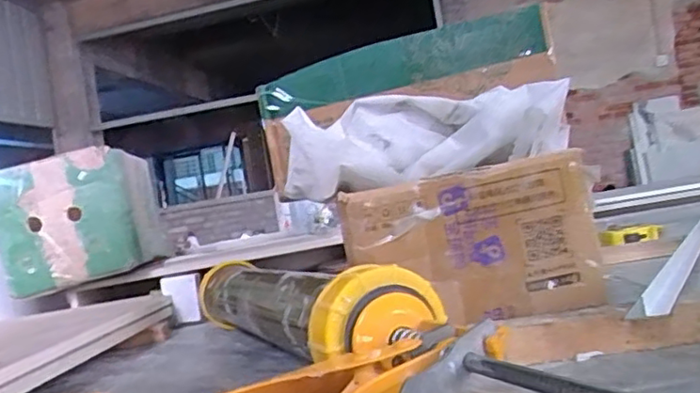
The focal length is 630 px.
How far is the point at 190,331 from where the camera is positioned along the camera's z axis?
2.326 ft

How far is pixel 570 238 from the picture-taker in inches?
16.60

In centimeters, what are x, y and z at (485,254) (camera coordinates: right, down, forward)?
(9.0, 3.9, 42.4)

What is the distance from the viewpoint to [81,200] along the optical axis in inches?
32.60

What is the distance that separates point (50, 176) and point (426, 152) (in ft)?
1.880

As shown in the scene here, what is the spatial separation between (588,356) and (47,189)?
0.709 meters

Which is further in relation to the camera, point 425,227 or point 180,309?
point 180,309

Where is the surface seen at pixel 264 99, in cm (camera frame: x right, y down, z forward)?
(-7.7, -8.8, 57.7)

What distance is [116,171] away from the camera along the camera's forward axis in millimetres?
846

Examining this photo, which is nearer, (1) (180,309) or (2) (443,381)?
(2) (443,381)

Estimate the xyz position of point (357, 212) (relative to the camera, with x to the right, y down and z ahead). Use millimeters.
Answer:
(5, 11, 432)

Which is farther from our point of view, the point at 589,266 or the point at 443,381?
the point at 589,266

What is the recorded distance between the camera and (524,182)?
421mm

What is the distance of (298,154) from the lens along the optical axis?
447 millimetres

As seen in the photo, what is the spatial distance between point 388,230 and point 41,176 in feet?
1.871

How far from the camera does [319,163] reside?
43.3 cm

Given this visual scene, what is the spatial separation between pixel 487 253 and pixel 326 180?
4.74 inches

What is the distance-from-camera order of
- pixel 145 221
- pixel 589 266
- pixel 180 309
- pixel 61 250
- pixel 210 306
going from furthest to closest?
pixel 145 221 → pixel 61 250 → pixel 180 309 → pixel 210 306 → pixel 589 266

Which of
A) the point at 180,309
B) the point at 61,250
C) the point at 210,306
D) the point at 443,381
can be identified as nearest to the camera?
the point at 443,381

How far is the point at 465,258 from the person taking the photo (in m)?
0.426

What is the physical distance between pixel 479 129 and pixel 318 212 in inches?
19.46

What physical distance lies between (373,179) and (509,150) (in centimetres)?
9.3

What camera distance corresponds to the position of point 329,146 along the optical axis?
0.430m
